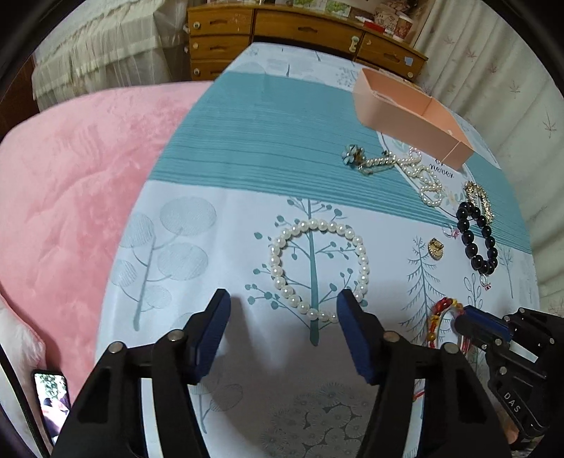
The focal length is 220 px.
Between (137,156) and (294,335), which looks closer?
(294,335)

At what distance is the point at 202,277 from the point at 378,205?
15.3cm

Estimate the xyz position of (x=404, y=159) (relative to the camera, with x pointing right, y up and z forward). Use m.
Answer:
(0.140, 0.091, 0.205)

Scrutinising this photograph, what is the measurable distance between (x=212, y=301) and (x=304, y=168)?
134 millimetres

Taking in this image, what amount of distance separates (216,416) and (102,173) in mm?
435

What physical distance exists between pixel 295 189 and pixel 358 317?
4.45 inches

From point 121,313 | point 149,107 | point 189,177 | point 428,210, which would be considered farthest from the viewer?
point 149,107

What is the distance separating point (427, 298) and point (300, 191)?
141 mm

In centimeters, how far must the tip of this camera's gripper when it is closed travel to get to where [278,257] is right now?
2.5

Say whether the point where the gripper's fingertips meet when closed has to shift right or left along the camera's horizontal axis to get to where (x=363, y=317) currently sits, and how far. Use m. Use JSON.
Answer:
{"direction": "right", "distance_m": 0.038}

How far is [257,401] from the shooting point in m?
0.105

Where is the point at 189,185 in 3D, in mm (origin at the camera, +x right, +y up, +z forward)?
(-73, 43, 159)

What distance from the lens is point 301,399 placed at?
108mm

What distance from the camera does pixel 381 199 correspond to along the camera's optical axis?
0.590 ft

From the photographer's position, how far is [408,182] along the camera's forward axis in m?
0.197

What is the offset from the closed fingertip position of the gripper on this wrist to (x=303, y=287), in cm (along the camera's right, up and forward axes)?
(1.5, 0.3, 0.9)

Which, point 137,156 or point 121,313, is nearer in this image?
point 121,313

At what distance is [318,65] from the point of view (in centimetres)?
30.4

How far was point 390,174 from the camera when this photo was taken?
197 mm

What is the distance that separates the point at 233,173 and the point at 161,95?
471 millimetres

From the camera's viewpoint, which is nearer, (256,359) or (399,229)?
(256,359)

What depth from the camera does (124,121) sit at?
0.351 meters

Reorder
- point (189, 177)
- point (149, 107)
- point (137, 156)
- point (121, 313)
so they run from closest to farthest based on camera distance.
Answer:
point (121, 313) < point (189, 177) < point (137, 156) < point (149, 107)

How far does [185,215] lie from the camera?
14.8 cm

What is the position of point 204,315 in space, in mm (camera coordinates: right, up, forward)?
(-34, -34, 89)

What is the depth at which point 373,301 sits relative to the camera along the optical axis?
0.462ft

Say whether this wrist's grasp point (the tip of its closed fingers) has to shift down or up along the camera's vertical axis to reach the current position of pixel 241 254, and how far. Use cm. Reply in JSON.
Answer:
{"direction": "up", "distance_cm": 2.4}
